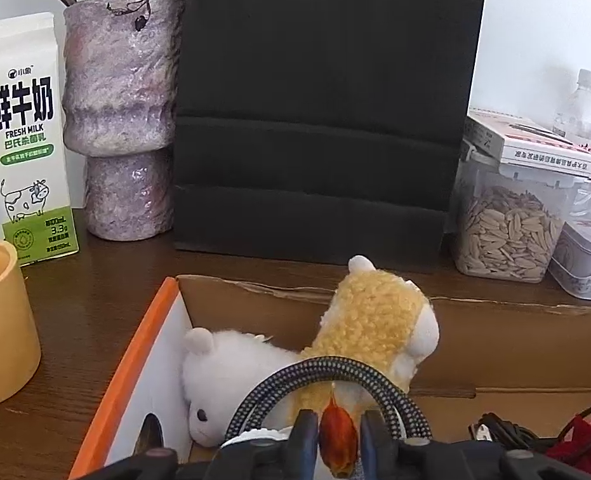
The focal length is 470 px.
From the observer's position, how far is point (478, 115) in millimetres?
421

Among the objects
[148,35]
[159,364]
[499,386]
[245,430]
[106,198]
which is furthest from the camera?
[106,198]

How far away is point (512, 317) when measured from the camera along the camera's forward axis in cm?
26.1

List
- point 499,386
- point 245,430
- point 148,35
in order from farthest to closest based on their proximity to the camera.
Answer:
point 148,35 → point 499,386 → point 245,430

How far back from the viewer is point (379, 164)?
16.18 inches

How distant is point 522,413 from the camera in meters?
0.27

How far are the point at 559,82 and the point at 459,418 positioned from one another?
407 mm

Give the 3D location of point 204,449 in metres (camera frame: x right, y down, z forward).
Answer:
(-0.050, 0.109, 0.231)

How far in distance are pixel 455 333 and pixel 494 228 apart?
18.5 cm

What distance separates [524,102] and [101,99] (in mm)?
436

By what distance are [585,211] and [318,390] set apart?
16.81 inches

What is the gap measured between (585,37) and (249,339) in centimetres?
49.6

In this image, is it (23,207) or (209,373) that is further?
(23,207)

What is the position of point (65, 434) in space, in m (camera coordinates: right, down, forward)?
(-0.136, 0.107, 0.235)

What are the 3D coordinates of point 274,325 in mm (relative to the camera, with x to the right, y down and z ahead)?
(-12, 48, 264)

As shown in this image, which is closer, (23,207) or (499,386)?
(499,386)

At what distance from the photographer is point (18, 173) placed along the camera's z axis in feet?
1.24

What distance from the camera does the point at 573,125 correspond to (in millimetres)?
450

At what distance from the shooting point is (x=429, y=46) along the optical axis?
36.5 centimetres

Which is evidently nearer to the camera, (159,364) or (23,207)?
(159,364)

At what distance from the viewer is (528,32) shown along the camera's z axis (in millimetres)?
444

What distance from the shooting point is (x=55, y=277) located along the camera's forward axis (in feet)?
1.30

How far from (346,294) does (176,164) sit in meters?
0.26
